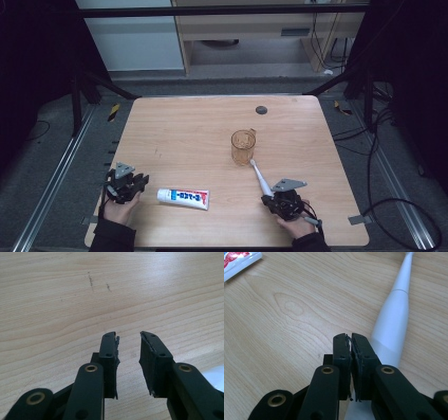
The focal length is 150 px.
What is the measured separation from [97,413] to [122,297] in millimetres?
166

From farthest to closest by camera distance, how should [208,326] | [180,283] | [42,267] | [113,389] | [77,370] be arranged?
[42,267], [180,283], [208,326], [77,370], [113,389]

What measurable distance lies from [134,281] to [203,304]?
0.304ft

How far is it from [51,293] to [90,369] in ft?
0.54

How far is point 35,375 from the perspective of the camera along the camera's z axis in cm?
14.8

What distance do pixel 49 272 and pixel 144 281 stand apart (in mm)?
138

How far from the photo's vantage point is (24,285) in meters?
0.21

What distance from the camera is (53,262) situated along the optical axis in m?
0.23

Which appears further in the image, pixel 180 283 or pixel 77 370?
pixel 180 283

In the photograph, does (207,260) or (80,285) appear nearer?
(80,285)

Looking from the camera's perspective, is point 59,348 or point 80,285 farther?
point 80,285

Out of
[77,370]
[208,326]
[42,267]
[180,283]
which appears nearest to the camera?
[77,370]

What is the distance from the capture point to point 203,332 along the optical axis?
16.9 cm

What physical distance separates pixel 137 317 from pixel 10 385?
0.488ft

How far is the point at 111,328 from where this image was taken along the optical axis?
0.569ft

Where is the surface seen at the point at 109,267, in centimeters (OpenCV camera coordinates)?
(-0.4, -10.3, 22.7)

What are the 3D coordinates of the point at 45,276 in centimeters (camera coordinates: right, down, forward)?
(-9.6, -8.5, 21.9)

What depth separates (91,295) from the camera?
0.20m

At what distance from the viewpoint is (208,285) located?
0.20 m

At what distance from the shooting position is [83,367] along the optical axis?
73mm

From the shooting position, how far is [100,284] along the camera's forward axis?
20.8 cm

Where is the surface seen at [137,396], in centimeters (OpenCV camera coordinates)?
(2.3, 5.5, 13.7)

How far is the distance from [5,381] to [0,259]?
206 millimetres
